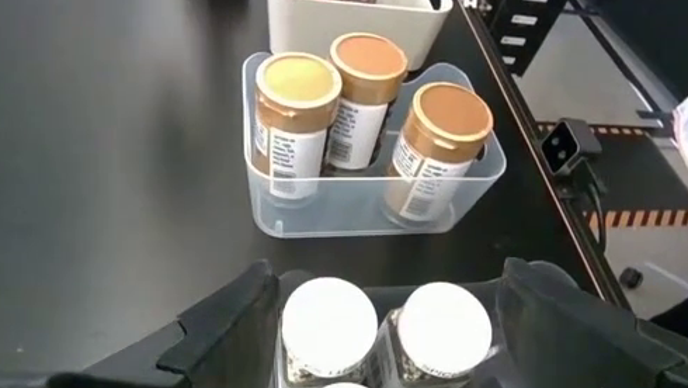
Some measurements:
Query: I'm trying to figure out if the point at (435, 47) or the point at (680, 272) is closer to the camera. Which?
Result: The point at (435, 47)
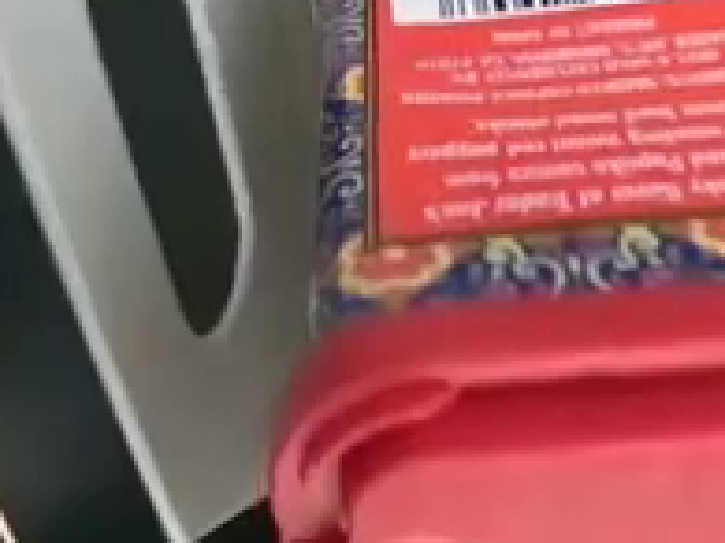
Query: I'm trying to figure out if the point at (407, 422) or the point at (362, 16) is closer to the camera. Which?
Result: The point at (407, 422)
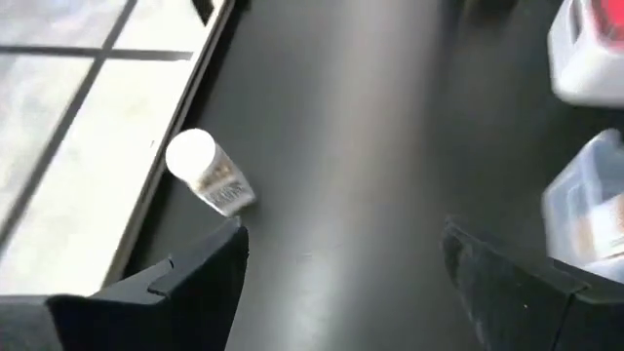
Query: I'm trying to figure out if the point at (266, 105) or the point at (496, 248) is closer to the camera. Which?
Result: The point at (496, 248)
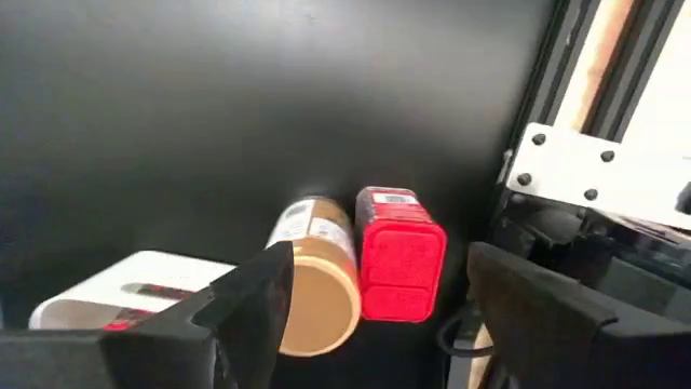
Query: I'm trying to figure out if the point at (188, 223) or the point at (126, 55) is closer to the camera. Which?
Result: The point at (126, 55)
